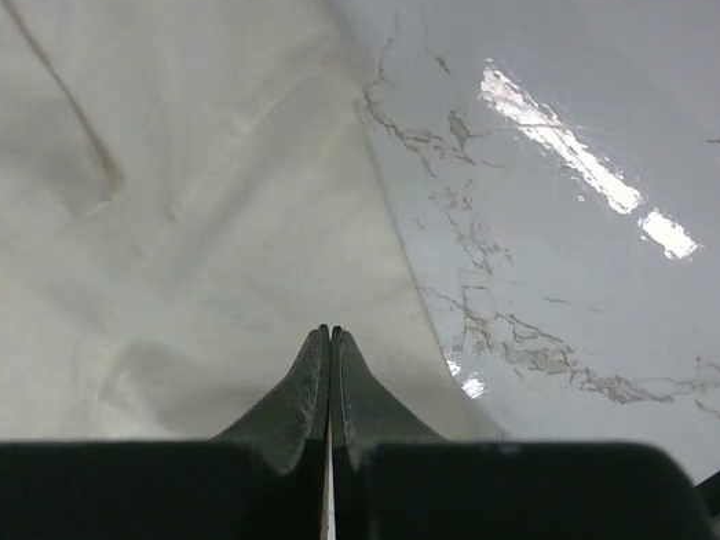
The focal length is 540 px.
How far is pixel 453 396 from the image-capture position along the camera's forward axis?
0.22m

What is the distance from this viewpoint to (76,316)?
231 mm

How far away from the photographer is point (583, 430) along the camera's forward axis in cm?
22.3

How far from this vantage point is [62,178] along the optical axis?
0.679ft

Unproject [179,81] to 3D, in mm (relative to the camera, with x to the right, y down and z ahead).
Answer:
(-64, -67, 189)

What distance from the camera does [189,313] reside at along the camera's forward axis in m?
0.22

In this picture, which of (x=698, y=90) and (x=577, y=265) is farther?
(x=577, y=265)

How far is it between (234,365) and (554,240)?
0.14 m

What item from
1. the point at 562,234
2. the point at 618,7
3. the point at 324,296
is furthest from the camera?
the point at 324,296

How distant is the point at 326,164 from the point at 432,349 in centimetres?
8.4

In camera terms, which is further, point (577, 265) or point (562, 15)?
point (577, 265)

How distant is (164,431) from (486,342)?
0.15m

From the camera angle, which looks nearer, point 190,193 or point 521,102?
point 521,102

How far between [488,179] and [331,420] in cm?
12.6

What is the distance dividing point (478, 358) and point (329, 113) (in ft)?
0.36

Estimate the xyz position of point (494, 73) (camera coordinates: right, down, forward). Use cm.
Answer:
(4.4, -6.4, 17.7)

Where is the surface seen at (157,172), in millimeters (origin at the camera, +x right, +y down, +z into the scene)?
(-78, -37, 202)

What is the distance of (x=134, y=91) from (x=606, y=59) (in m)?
0.16

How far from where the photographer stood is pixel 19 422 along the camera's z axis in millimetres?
260

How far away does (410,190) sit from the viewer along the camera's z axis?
194mm

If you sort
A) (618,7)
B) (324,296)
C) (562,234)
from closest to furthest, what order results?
(618,7) < (562,234) < (324,296)

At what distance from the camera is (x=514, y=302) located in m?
0.21

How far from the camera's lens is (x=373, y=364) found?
22.3 centimetres
